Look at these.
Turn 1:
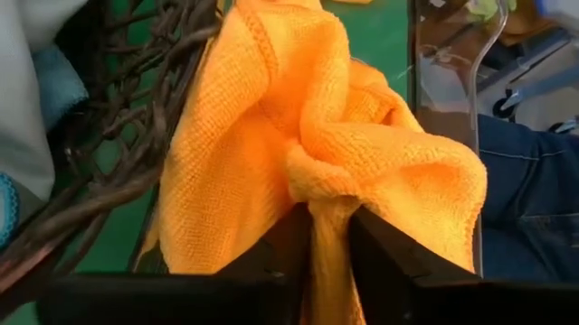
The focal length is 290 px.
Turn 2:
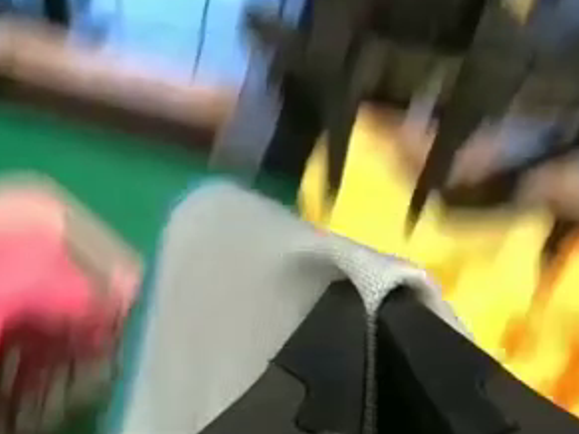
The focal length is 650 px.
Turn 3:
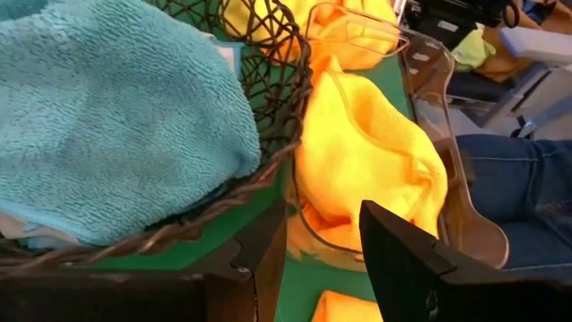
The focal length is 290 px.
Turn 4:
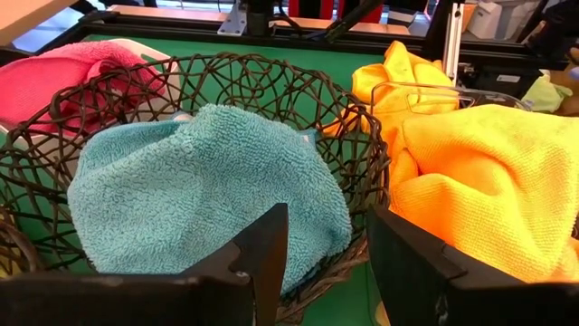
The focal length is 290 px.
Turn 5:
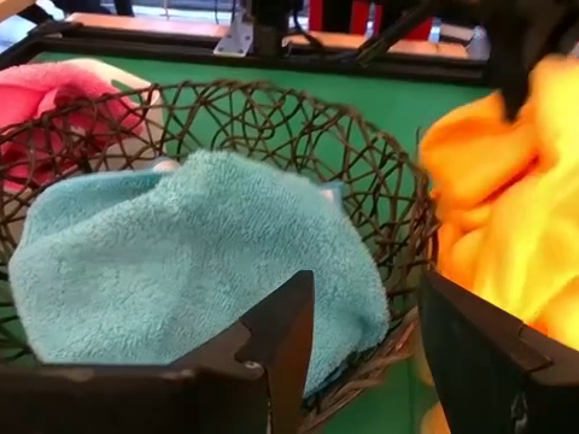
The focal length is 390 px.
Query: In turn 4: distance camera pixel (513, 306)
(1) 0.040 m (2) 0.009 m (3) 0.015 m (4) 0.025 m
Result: 1
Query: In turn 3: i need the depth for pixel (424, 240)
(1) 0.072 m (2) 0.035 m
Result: 1
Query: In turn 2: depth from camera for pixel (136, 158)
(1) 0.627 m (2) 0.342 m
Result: 1
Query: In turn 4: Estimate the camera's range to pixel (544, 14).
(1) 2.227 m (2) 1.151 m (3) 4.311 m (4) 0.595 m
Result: 4
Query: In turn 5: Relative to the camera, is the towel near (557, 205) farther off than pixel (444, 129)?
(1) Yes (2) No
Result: 2
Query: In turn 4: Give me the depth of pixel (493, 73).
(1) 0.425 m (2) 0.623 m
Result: 2
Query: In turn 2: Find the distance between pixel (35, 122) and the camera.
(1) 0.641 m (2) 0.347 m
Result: 1
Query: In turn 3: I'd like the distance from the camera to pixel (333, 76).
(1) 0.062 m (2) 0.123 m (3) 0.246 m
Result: 3
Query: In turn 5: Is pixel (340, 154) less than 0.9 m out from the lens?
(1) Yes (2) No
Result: 1
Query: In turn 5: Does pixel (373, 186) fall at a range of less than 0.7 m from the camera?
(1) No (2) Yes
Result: 2
